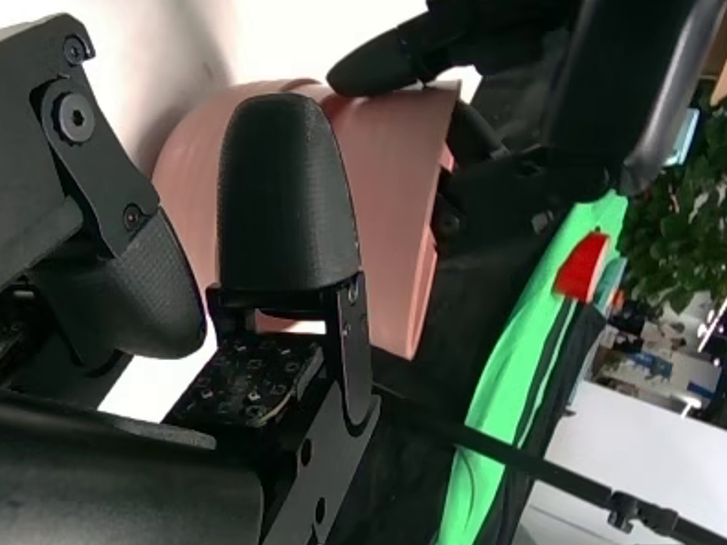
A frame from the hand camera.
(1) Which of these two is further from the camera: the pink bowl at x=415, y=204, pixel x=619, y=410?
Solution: pixel x=619, y=410
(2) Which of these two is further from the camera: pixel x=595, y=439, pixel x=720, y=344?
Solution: pixel x=720, y=344
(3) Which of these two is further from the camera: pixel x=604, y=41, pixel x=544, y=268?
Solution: pixel x=544, y=268
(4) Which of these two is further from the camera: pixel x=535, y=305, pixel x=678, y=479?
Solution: pixel x=678, y=479
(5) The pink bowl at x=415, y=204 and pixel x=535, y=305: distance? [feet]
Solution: 2.2
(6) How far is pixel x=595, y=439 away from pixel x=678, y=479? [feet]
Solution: 0.7
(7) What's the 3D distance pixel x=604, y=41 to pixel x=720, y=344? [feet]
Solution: 16.8
